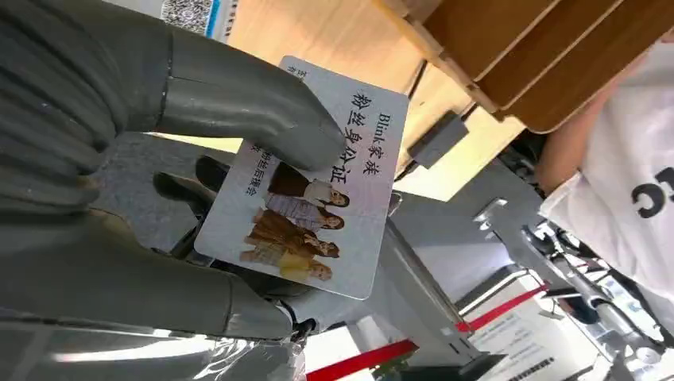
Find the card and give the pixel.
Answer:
(318, 199)

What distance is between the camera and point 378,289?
1.431m

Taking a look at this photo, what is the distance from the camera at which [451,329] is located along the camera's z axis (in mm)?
1362
